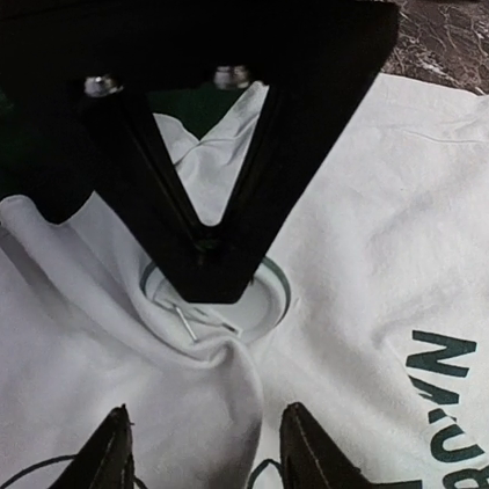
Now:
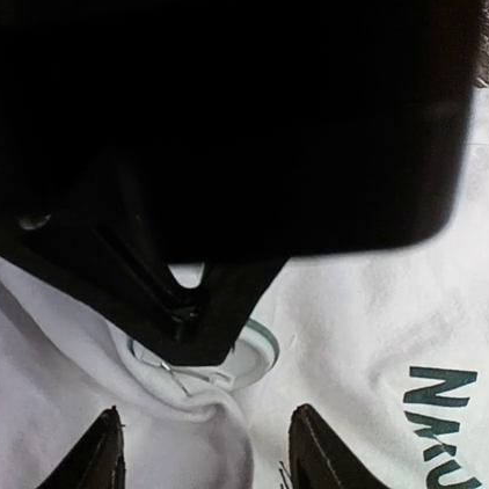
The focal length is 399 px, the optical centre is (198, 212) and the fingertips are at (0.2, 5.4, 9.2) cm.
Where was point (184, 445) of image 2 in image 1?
[190, 392]
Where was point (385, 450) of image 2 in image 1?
[389, 412]
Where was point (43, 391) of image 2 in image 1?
[41, 335]
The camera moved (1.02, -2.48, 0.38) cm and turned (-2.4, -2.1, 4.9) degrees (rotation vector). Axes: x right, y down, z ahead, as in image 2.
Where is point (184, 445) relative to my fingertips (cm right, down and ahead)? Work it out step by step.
In image 1: (190, 392)
Lens distortion: too large to triangulate
Depth ≈ 13.0 cm
Right of the camera ≈ -0.5 cm
Down from the camera ≈ 8.6 cm
Offset = (right, down, depth) - fingertips = (-0.5, 8.6, 13.0) - (0.2, 5.4, 9.2) = (-0.7, 3.2, 3.8) cm
Would the fingertips close on that exact spot? no
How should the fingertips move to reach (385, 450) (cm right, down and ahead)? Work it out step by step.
In image 1: (389, 412)
Lens distortion: too large to triangulate
Depth ≈ 11.0 cm
Right of the camera ≈ 6.4 cm
Down from the camera ≈ 8.2 cm
Offset = (right, down, depth) - fingertips = (6.4, 8.2, 11.0) - (0.2, 5.4, 9.2) = (6.2, 2.8, 1.8) cm
Would the fingertips close on that exact spot? no
